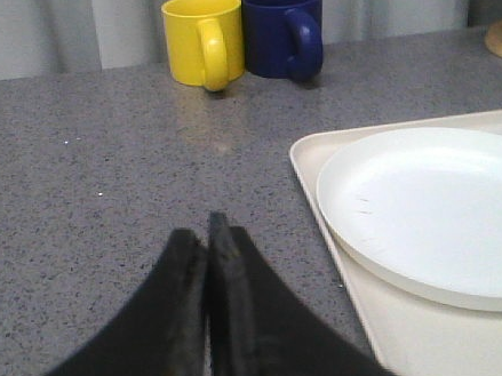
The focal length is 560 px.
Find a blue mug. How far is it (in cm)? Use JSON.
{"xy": [281, 14], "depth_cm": 57.6}
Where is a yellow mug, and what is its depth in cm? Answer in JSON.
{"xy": [202, 26], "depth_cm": 57.1}
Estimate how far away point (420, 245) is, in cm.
35.9
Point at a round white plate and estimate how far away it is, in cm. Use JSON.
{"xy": [452, 214], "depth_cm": 38.4}
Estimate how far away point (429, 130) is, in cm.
45.4
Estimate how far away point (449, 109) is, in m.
0.523
